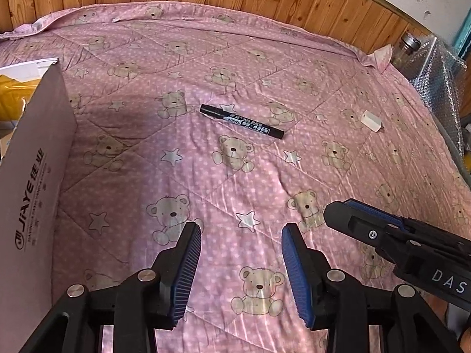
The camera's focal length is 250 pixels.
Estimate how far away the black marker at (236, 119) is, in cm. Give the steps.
True span ≈ 13.2 cm
Opposite edges: (200, 108), (283, 134)
Span in the image = sqrt((283 - 200)^2 + (134 - 108)^2) = 87 px
Depth = focal length * true span / span in the image = 250 * 13.2 / 87 = 37.9 cm
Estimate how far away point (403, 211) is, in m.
0.360
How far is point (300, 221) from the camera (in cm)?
30.1
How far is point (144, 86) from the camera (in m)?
0.363
